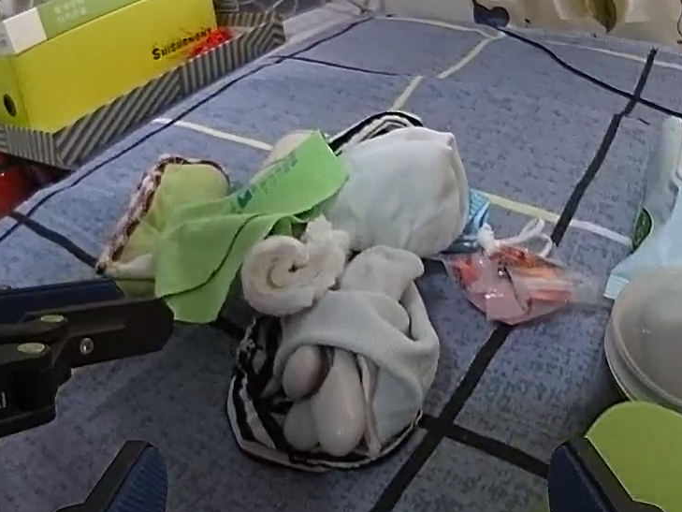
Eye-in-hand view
Q: Which is nearer the left edge of the frame, the snack wrapper or the green bottle at (671, 455)?
1: the green bottle 2: the snack wrapper
A: 2: the snack wrapper
Q: In a camera coordinate system whose z axis points into the scene, would the green bottle at (671, 455) sit at a higher z than the snack wrapper?
1: yes 2: no
A: 2: no
Q: Moving the snack wrapper which way, right or left, would make it less off-centre in the picture?
1: right 2: left
A: 2: left
Q: Suppose a radar at the camera lens pinged once. Would the echo off the snack wrapper arrive before the echo off the green bottle at (671, 455)?
1: no 2: yes
A: 1: no
